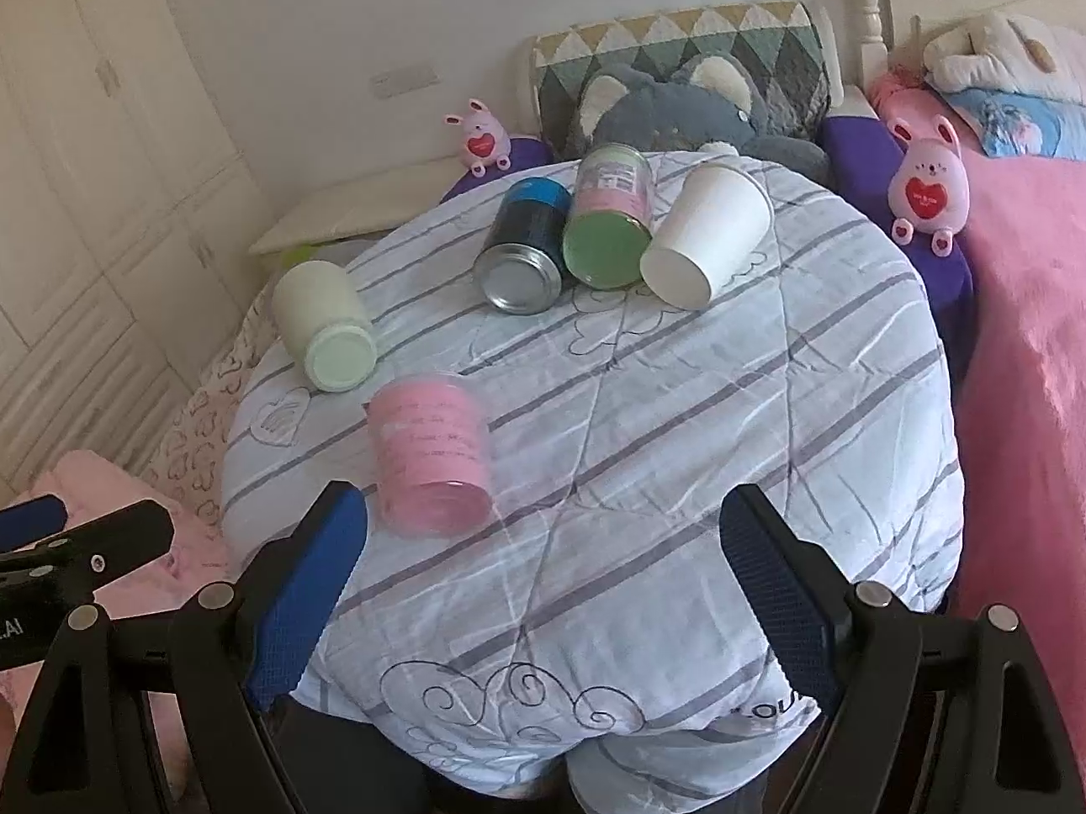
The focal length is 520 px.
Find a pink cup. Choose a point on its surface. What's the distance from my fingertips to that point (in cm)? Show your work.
Where the fingertips would meet: at (547, 495), depth ≈ 12.9 cm
Pink cup: at (431, 436), depth ≈ 24.4 cm
Ahead = object depth - fingertip depth = 24.4 - 12.9 = 11.5 cm
Right of the fingertips ≈ -5.5 cm
Down from the fingertips ≈ 0.4 cm
Straight-line distance = √(ahead² + right² + down²) = √(11.5² + (-5.5)² + 0.4²) = 12.8 cm
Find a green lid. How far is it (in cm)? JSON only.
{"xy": [341, 351], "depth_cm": 35.7}
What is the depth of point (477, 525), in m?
0.256
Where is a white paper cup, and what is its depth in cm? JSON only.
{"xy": [720, 215], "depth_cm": 30.8}
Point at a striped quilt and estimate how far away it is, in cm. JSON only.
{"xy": [590, 632], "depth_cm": 19.5}
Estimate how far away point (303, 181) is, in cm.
181.8
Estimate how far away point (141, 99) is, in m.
1.342
